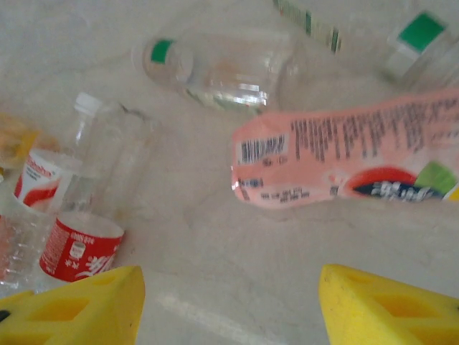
**The pink bottle located at (x=344, y=154) — depth?
A. 1250mm B. 169mm C. 642mm D. 330mm**
B.

**In this picture, the pink bottle located at (x=344, y=154) is left of the gripper or right?
A. right B. left**
A.

